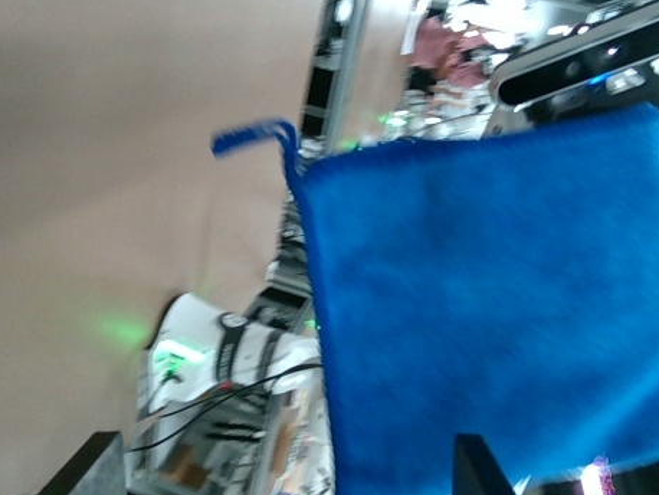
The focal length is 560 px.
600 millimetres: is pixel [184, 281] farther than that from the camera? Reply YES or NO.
YES
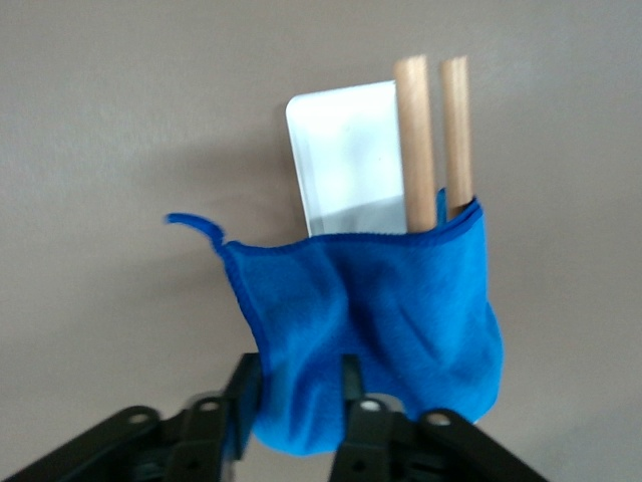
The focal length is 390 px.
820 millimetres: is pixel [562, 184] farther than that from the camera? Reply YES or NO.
NO
